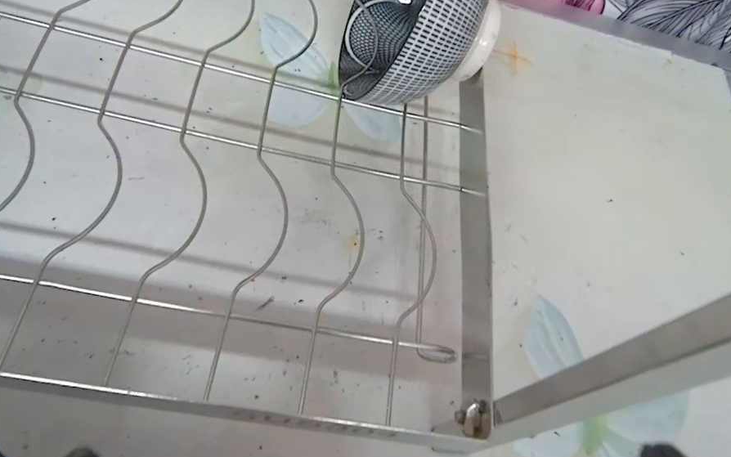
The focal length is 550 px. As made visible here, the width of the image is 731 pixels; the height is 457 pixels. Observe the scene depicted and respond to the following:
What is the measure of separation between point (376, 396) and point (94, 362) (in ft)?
0.436

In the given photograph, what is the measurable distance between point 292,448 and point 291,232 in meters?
0.099

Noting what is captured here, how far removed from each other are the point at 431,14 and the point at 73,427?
0.229 m

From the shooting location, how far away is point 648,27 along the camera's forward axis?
49.1 centimetres

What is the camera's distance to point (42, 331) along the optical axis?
25.8 centimetres

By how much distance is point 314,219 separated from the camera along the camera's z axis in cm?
30.9

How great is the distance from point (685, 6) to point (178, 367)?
489 millimetres

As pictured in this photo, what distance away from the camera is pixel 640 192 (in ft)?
1.257

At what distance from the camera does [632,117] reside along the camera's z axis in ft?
1.345

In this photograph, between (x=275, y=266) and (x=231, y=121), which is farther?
(x=231, y=121)

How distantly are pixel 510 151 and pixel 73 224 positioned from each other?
26.4 centimetres

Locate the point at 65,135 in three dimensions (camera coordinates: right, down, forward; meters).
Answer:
(-0.159, -0.047, 0.290)

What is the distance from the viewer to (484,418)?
0.228 meters

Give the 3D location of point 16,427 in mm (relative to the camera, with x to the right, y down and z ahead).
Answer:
(-147, 77, 243)

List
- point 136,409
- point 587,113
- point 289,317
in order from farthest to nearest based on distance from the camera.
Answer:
1. point 587,113
2. point 289,317
3. point 136,409

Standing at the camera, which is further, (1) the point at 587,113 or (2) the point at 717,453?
(1) the point at 587,113

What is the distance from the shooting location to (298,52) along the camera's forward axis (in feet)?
1.154

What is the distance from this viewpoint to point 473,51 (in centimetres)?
27.7

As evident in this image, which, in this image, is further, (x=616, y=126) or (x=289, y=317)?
(x=616, y=126)

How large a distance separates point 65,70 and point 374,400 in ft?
0.782

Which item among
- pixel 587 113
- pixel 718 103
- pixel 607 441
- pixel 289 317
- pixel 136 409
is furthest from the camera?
pixel 718 103

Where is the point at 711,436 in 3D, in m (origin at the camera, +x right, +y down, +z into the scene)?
(0.198, 0.109, 0.324)

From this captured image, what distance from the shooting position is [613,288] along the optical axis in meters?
0.346
